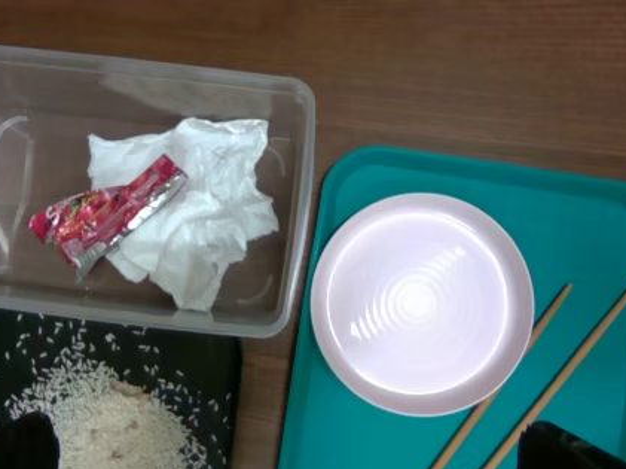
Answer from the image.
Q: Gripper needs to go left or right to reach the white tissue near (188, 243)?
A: Should be left.
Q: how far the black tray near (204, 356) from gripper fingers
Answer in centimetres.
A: Something like 34.1 cm.
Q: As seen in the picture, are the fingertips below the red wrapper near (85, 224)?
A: Yes.
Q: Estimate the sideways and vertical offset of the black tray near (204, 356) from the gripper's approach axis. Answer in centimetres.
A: Aligning the claw with the black tray near (204, 356) in gripper coordinates takes 7.5 cm to the left and 18.3 cm down.
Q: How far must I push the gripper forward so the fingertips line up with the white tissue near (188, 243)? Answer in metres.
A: 0.310 m in the pointing direction.
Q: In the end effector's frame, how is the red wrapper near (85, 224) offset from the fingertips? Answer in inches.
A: In the tool frame, the offset from the fingertips to the red wrapper near (85, 224) is 6.8 in to the left, 2.8 in down and 12.2 in forward.
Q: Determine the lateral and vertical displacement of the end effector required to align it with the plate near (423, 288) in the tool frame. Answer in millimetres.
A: To center the plate near (423, 288) on the tool axis, the gripper moves 116 mm to the right and 128 mm down.
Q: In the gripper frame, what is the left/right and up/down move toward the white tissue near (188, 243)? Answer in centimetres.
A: Move 8.7 cm to the left and 8.9 cm down.
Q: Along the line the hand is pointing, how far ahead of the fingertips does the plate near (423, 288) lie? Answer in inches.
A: I'd say 11.9 in.
